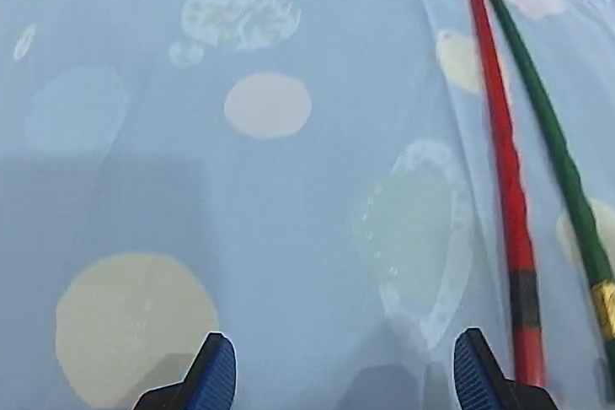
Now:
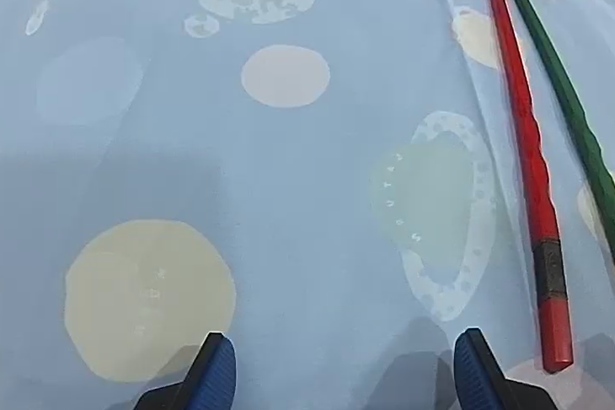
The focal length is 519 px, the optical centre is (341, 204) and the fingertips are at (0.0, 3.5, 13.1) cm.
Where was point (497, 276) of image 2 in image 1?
[472, 307]
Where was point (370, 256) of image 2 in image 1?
[349, 290]
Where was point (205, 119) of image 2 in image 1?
[189, 151]
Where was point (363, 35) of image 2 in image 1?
[346, 62]
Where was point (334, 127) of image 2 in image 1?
[316, 159]
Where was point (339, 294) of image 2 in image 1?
[319, 327]
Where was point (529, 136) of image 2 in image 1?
[509, 163]
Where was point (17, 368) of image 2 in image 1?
[12, 397]
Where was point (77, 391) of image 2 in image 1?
out of view
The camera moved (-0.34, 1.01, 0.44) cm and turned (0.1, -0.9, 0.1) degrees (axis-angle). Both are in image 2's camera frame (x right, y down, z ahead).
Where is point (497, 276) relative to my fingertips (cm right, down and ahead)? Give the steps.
In image 1: (472, 307)
Lens distortion: small
With the camera's turn undone = (472, 307) rotated by (-0.1, 0.9, -0.1) degrees = (481, 308)
Shift in y = 308 − 276 = 32 px
Pixels from centre = 308 − 204 = 104 px
Depth = (focal length × move down − pixels from centre × move ahead) ÷ shift = (519 × 1.01 − 104 × 0.44) ÷ 32 = (524.19 − 45.76) ÷ 32 = 478.43 ÷ 32 = 15.0 cm
Right of the camera = (x − centre x) × depth ÷ focal length = (497 − 341) × 15.0 ÷ 519 = 4.5 cm
Down from the camera = (y − centre y) × depth ÷ focal length = (276 − 204) × 15.0 ÷ 519 = 2.1 cm
Offset = (right, down, depth) − fingertips = (4.5, 2.1, 15.0) − (0.0, 3.5, 13.1) = (4.5, -1.4, 1.9) cm
Between the fingers? no
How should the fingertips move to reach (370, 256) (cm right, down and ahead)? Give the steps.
In image 1: (349, 290)
Lens distortion: small
With the camera's turn undone = (349, 290) rotated by (-0.1, 0.9, -0.1) degrees = (357, 291)
Shift in y = 291 − 256 = 35 px
Pixels from centre = 291 − 204 = 87 px
Depth = (focal length × move down − pixels from centre × move ahead) ÷ shift = (519 × 1.01 − 87 × 0.44) ÷ 35 = (524.19 − 38.28) ÷ 35 = 485.91 ÷ 35 = 13.9 cm
Right of the camera = (x − centre x) × depth ÷ focal length = (370 − 341) × 13.9 ÷ 519 = 0.8 cm
Down from the camera = (y − centre y) × depth ÷ focal length = (256 − 204) × 13.9 ÷ 519 = 1.4 cm
Offset = (right, down, depth) − fingertips = (0.8, 1.4, 13.9) − (0.0, 3.5, 13.1) = (0.8, -2.1, 0.8) cm
Between the fingers? maybe
